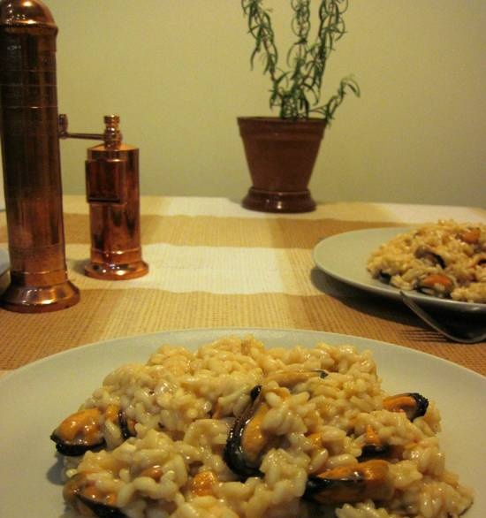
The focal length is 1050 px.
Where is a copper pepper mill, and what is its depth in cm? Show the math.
Pixel: (112, 202)
Endpoints: (105, 118), (121, 278)
Size in pixels = √((121 − 105)² + (278 − 118)²) = 161 px
Actual size ≈ 12.4 cm
Depth = focal length × actual size ÷ size in pixels = 1050 × 12.4 ÷ 161 = 80.9 cm
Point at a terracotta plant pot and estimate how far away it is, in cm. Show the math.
Pixel: (280, 162)
Endpoints: (279, 211), (281, 118)
Size in pixels = √((281 − 279)² + (211 − 118)²) = 93 px
Actual size ≈ 9.7 cm
Depth = focal length × actual size ÷ size in pixels = 1050 × 9.7 ÷ 93 = 109.5 cm
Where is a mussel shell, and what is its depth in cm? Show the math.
Pixel: (247, 415)
Endpoints: (228, 466), (292, 370)
Size in pixels = √((292 − 228)² + (466 − 370)²) = 115 px
Actual size ≈ 5.6 cm
Depth = focal length × actual size ÷ size in pixels = 1050 × 5.6 ÷ 115 = 51.1 cm
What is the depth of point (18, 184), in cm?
71.6
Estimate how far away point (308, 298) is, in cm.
77.0
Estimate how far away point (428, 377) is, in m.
0.582
